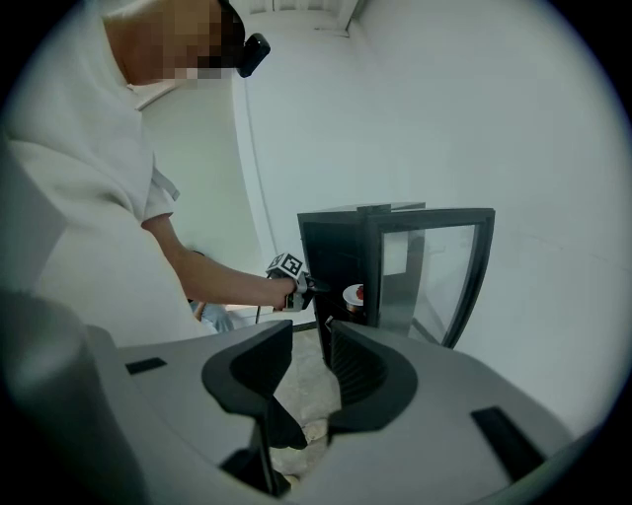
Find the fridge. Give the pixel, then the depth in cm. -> column 340, row 251, 65 cm
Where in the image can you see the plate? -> column 352, row 295
